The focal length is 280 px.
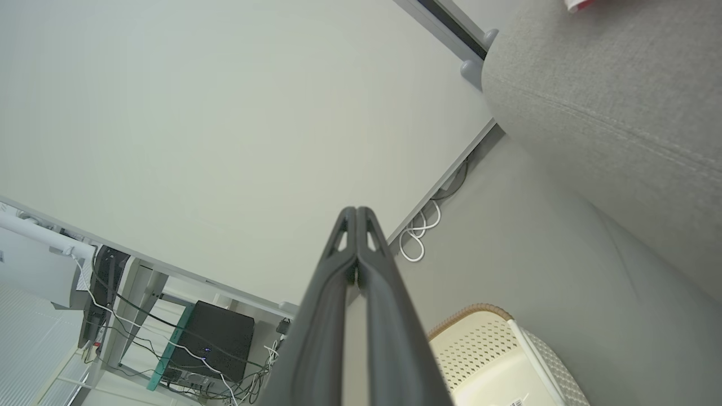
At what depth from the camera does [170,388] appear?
5.578 feet

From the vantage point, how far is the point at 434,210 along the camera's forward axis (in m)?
0.905

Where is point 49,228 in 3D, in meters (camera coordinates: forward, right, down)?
(1.010, -1.191, 0.102)

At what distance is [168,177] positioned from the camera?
73.7cm

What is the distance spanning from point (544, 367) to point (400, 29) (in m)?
0.668

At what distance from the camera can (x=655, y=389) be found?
0.330 meters

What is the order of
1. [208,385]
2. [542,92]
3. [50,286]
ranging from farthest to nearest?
[208,385], [50,286], [542,92]

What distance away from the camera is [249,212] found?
81.5cm

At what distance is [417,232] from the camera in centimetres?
93.5

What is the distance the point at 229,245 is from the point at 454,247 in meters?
0.682

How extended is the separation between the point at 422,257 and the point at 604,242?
466mm

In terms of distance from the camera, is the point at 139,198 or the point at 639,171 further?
the point at 139,198

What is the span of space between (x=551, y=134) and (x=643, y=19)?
111mm

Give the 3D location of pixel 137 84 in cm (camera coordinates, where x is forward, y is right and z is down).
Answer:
(61.6, -50.6, -27.0)

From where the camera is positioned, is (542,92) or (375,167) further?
(375,167)

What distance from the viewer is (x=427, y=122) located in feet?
2.381

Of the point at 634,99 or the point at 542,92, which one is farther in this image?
the point at 542,92

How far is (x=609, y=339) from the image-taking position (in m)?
0.398

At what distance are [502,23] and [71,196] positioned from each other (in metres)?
1.203

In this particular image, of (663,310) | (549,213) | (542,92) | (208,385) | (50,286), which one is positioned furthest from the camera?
(208,385)

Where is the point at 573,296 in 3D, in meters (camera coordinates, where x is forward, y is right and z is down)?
(0.466, 0.374, 0.163)

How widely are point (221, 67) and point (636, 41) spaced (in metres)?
0.693

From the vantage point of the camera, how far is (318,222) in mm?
857
